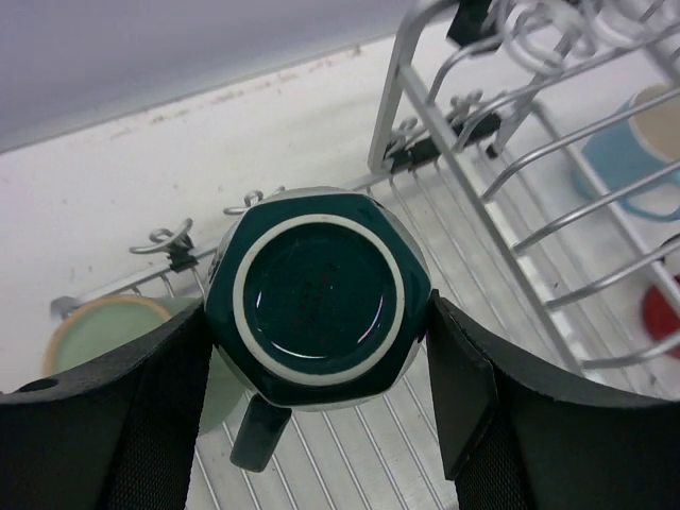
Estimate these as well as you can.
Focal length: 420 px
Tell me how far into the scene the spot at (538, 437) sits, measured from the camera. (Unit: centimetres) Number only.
6.6
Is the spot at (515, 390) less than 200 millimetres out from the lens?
yes
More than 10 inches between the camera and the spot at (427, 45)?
yes
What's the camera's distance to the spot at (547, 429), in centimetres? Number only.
6.3
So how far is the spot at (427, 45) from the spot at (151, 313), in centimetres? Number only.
43.9
